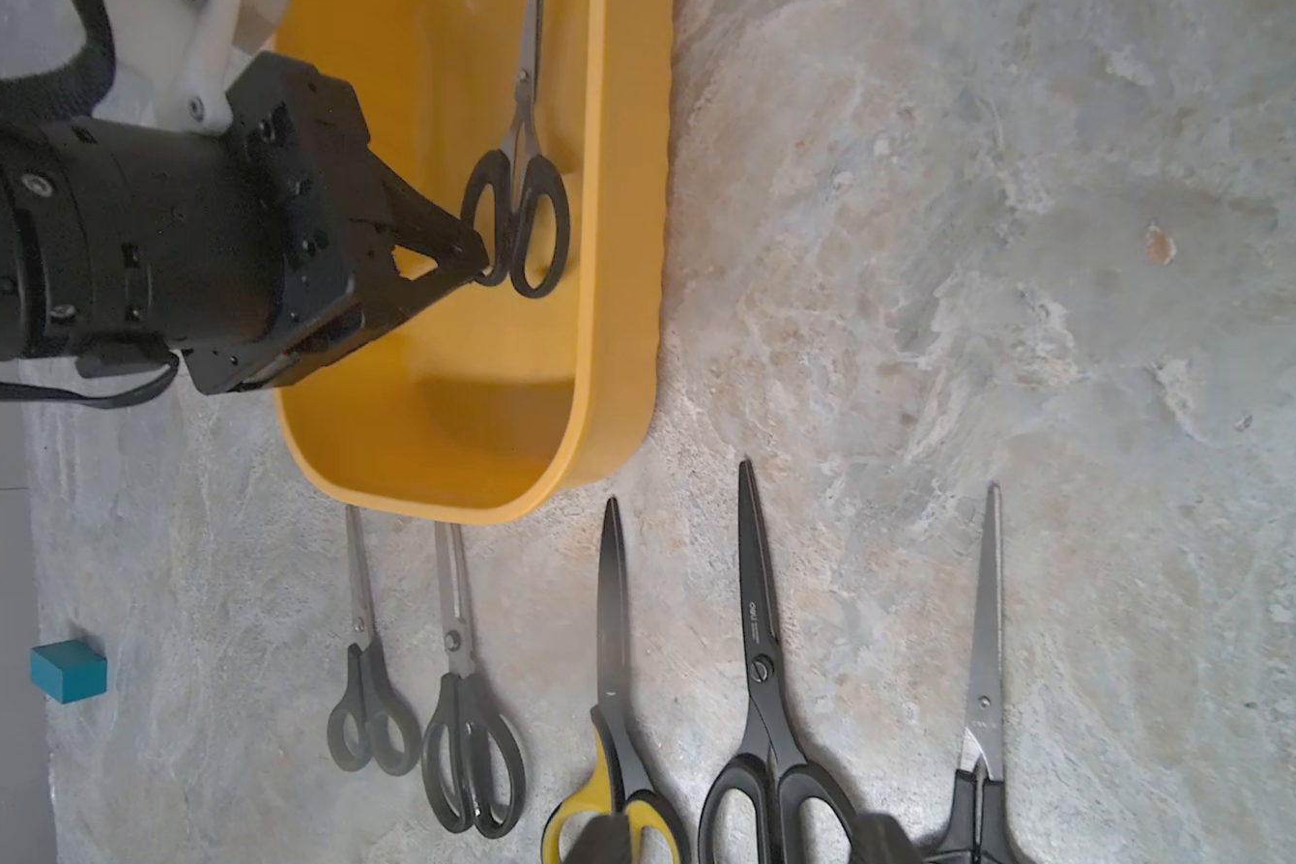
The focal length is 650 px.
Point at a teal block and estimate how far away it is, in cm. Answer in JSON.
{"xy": [70, 669], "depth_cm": 48.1}
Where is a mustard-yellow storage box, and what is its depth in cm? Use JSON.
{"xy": [631, 160], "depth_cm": 22.5}
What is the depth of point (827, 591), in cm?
24.9
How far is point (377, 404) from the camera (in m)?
0.310
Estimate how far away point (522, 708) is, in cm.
31.8
